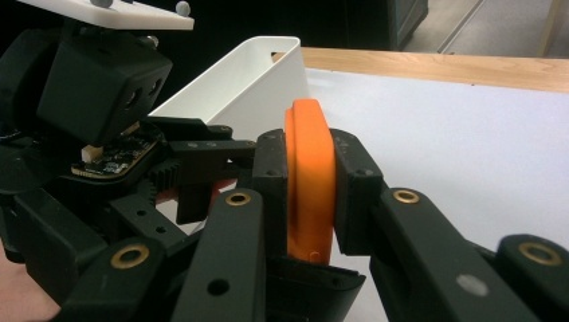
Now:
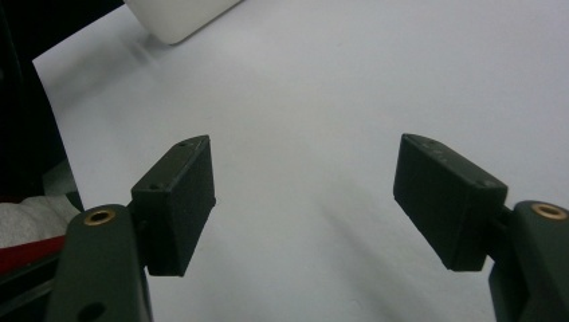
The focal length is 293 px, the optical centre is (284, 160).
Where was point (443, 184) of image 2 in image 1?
on the gripper
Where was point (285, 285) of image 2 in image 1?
out of view
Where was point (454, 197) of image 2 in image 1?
on the gripper
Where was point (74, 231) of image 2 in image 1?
on the gripper
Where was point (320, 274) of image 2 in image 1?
out of view
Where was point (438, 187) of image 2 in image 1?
on the gripper
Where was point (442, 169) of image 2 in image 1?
on the gripper
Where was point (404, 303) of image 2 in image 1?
out of view
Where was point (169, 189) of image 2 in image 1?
on the gripper
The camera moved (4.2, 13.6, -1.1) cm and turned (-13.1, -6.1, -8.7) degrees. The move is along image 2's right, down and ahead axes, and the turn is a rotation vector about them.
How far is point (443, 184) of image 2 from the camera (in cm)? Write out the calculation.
In image 1: it moves with the camera, so can't triangulate
Depth by eye ≈ 8.0 cm
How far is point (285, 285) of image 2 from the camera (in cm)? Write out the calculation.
In image 1: out of view, so can't triangulate
Depth by eye ≈ 15.0 cm
